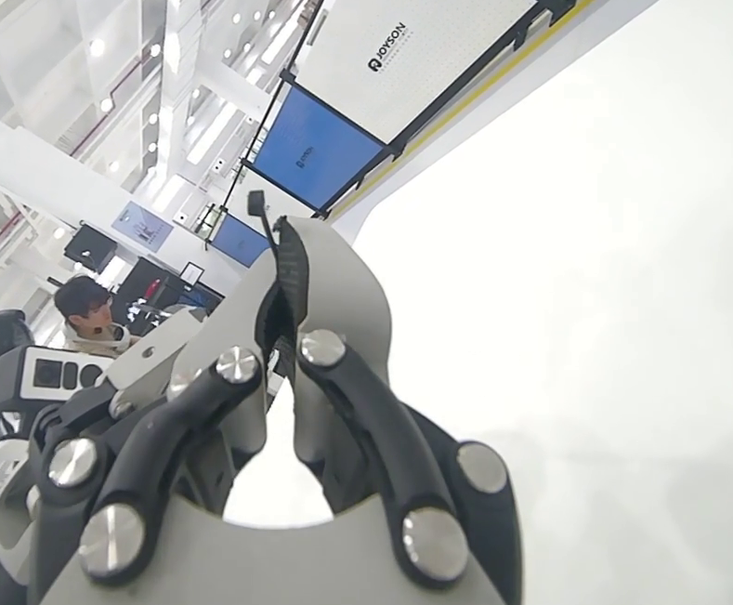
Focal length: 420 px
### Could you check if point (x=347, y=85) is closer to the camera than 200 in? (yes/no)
Yes.

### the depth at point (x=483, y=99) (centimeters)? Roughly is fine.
205 cm.

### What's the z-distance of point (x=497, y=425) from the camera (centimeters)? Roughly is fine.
27 cm.

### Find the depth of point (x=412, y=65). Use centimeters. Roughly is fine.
207 cm.

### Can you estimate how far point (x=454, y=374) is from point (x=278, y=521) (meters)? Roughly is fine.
0.27 m.

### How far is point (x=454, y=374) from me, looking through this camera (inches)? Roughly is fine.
13 in.

